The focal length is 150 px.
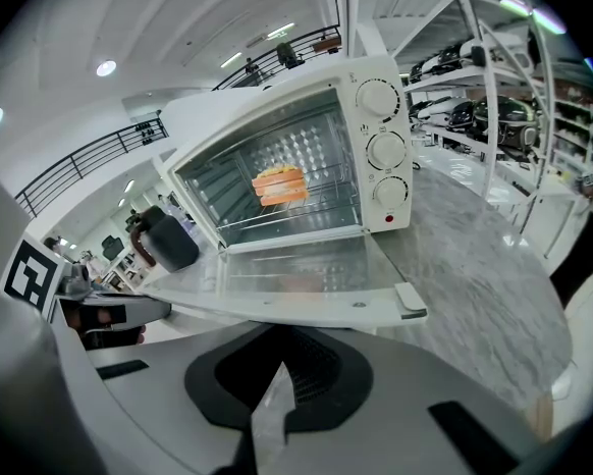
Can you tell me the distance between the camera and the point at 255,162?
449 mm

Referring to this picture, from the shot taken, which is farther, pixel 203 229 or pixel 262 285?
pixel 203 229

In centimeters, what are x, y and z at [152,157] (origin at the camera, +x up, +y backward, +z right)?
(233.6, -296.3, -407.3)

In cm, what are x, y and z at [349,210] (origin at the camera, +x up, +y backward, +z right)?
(6.0, -33.1, 12.0)

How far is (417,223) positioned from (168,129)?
5901mm

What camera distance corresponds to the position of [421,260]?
20.0 centimetres

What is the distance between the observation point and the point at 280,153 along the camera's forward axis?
418mm

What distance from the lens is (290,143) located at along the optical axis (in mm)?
395

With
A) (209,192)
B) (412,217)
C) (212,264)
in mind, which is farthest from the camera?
(212,264)

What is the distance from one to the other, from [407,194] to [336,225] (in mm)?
142

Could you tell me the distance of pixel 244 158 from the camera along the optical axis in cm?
44.1

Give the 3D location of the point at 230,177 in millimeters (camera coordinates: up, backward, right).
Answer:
(174, -400, -188)

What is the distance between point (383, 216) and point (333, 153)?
25.5 cm

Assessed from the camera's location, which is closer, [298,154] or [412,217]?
[412,217]

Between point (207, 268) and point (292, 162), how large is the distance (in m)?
0.39

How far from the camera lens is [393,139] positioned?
153 mm

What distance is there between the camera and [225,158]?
38.1 centimetres

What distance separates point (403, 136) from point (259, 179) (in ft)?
0.81

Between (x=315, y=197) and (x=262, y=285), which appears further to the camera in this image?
(x=315, y=197)

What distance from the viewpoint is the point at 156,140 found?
9.791 ft

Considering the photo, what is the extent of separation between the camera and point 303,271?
0.27 meters

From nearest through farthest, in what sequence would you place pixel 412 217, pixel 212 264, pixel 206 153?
pixel 206 153
pixel 412 217
pixel 212 264

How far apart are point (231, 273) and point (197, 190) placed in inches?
8.09
